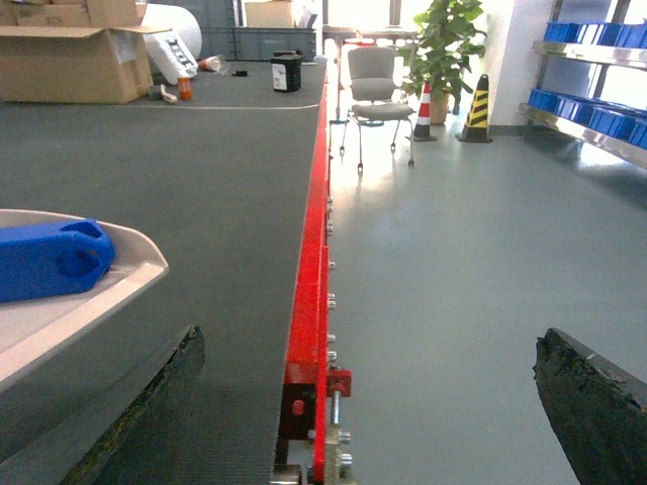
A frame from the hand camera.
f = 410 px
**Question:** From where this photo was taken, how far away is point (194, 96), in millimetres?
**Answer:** 1612 millimetres

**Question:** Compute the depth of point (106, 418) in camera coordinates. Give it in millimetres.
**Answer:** 67 millimetres

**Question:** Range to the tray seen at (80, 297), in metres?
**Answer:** 0.283 metres

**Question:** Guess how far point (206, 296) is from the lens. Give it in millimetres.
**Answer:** 474 millimetres

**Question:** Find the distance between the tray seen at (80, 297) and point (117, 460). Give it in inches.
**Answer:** 10.3 inches

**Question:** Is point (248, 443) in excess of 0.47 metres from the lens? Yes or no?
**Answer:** no

